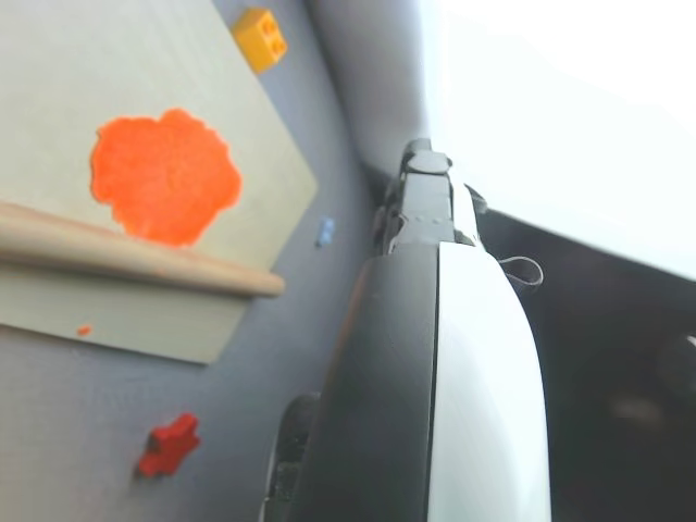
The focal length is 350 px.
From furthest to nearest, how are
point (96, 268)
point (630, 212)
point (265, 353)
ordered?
1. point (265, 353)
2. point (630, 212)
3. point (96, 268)

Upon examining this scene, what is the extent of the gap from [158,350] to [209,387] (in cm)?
10.6

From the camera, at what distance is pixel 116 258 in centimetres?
21.1

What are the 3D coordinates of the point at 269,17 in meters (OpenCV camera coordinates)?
(-0.077, -0.184, 0.248)

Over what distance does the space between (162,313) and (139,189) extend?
10.3 centimetres

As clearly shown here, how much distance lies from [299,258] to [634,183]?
1.210 ft

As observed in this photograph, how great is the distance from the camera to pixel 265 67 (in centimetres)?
26.7

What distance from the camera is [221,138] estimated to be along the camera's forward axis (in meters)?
0.264

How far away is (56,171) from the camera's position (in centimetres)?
17.9

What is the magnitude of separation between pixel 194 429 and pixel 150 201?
0.826ft

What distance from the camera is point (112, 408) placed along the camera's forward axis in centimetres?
27.5

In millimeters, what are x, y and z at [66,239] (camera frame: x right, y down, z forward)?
(-165, -18, 182)

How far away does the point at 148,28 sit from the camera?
0.192 meters

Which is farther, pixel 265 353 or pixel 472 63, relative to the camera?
pixel 265 353

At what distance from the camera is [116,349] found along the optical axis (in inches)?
10.18

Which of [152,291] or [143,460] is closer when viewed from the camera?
[152,291]

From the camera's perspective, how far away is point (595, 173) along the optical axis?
349 mm

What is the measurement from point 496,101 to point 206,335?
347 millimetres

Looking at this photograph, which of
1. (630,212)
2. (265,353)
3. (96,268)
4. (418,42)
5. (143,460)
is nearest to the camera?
(96,268)

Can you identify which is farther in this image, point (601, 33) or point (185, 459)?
point (185, 459)

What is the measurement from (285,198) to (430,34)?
0.647ft

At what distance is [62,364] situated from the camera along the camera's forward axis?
0.226m

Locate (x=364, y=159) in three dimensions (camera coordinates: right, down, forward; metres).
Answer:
(-0.016, -0.162, 0.496)
